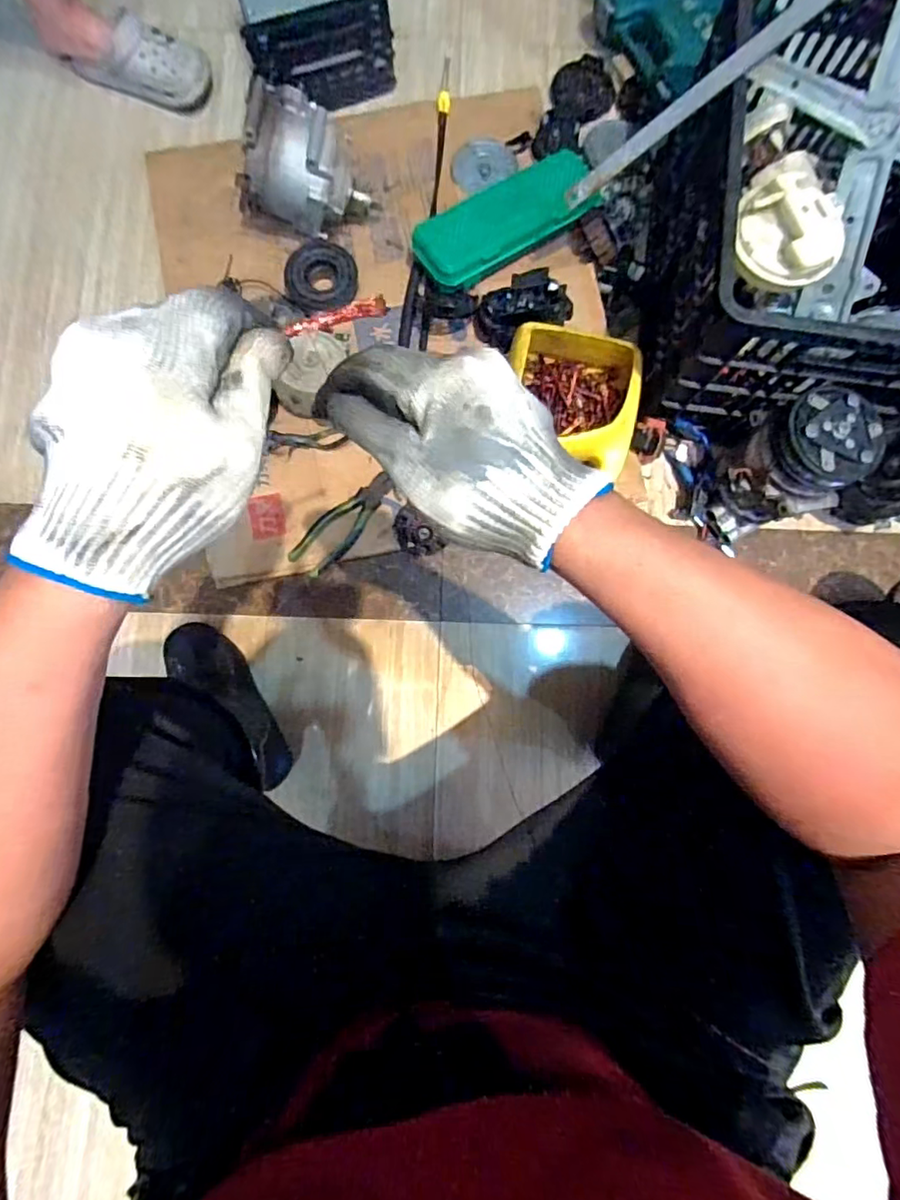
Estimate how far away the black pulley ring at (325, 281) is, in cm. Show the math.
Edges: (320, 238), (320, 312)
Physical span ≈ 10.8 cm
Span in the image = 312 - 238 = 74 px
Focal length ≈ 570 px
Distance from the camera = focal length * physical span / span in the image = 570 * 10.8 / 74 = 83.2 cm
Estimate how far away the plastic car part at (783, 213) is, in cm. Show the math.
Edges: (787, 153), (787, 292)
Physical span ≈ 14.7 cm
Span in the image = 292 - 153 = 139 px
Distance from the camera = focal length * physical span / span in the image = 570 * 14.7 / 139 = 60.3 cm
